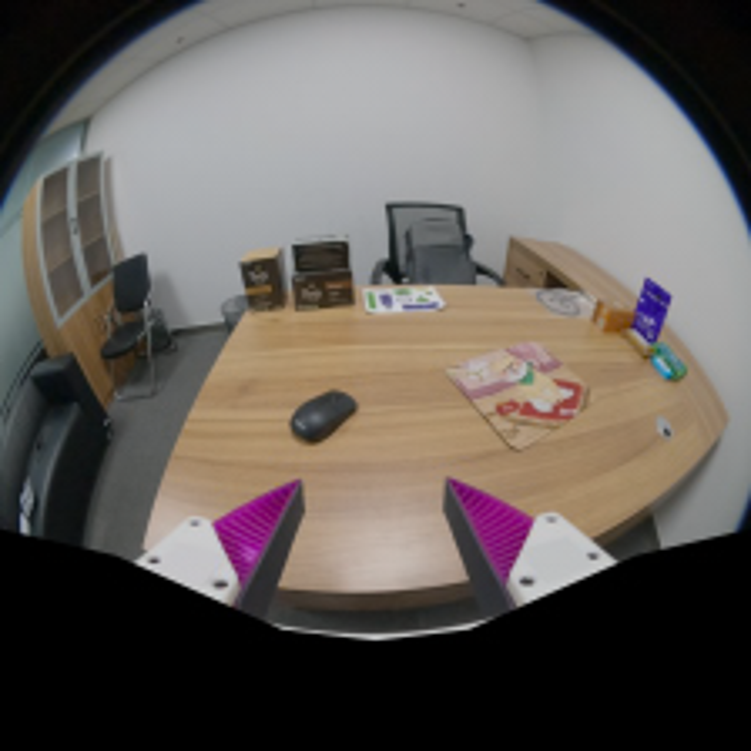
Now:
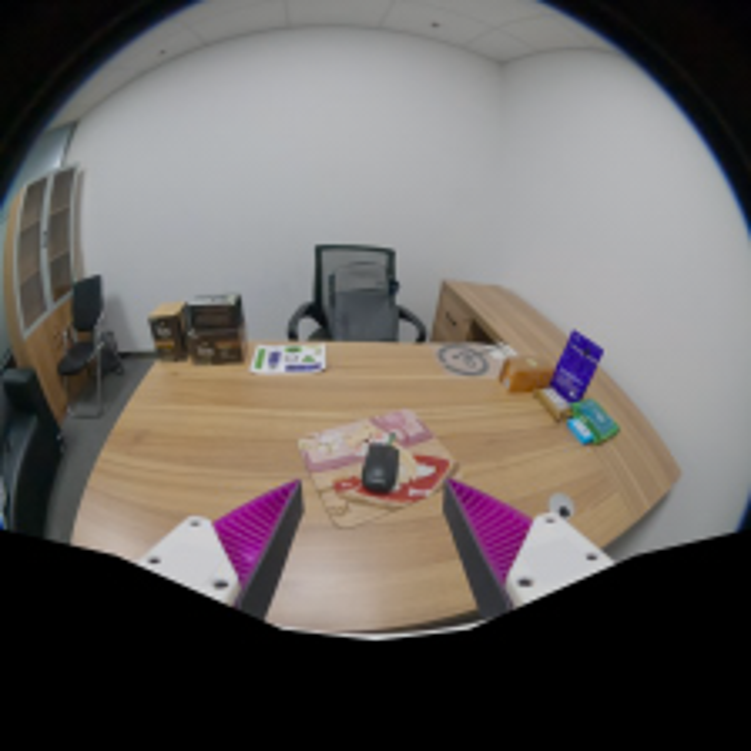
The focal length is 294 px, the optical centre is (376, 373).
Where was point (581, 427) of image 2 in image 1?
[663, 364]
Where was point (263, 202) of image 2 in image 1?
[319, 167]
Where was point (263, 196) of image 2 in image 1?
[319, 160]
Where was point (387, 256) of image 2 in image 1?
[456, 213]
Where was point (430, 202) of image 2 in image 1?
[486, 163]
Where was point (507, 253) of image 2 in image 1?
[563, 211]
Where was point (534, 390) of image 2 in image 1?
[622, 330]
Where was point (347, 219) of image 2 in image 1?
[407, 180]
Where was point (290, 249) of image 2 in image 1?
[352, 211]
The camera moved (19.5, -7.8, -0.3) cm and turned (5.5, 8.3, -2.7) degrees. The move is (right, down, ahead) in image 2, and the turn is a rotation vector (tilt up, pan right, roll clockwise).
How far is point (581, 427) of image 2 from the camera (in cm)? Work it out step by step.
Match in image 1: (663, 364)
Lens distortion: too large to triangulate
Depth by eye ≈ 61.6 cm
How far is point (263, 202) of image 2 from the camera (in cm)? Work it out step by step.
Match in image 1: (319, 167)
Lens distortion: too large to triangulate
Depth by eye ≈ 146.0 cm
